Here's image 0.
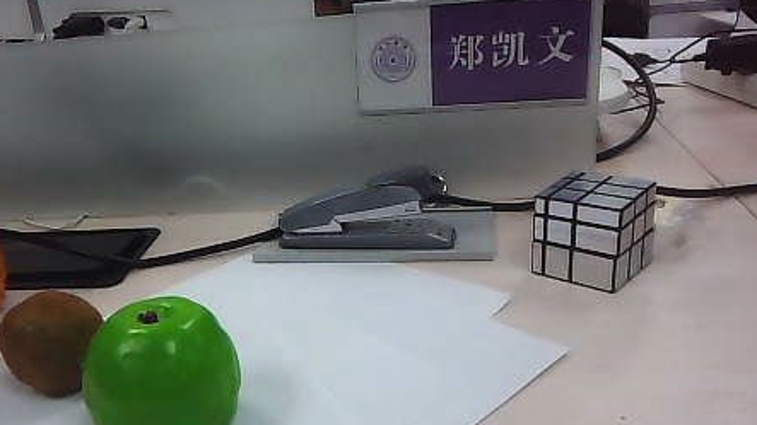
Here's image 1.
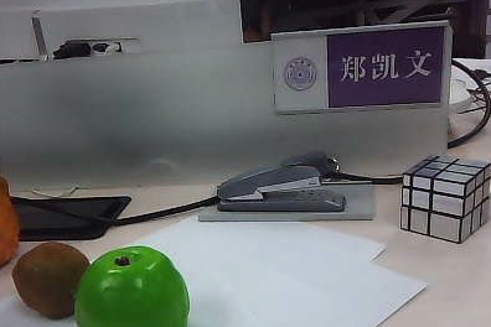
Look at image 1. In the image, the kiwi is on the left.
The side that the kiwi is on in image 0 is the left.
